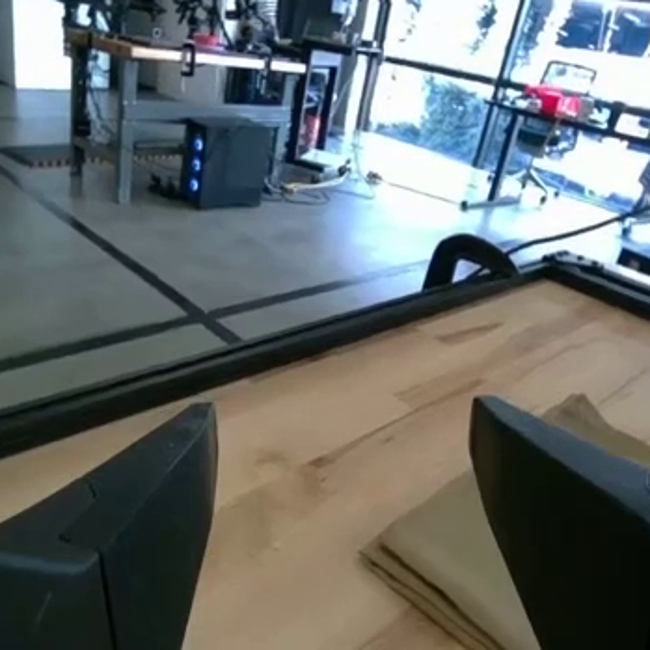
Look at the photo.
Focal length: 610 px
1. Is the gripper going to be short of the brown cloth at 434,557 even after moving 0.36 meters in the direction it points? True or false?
False
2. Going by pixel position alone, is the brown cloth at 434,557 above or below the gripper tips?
Below
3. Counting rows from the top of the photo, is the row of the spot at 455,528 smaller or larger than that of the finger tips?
Larger
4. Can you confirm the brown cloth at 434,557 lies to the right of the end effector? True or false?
True
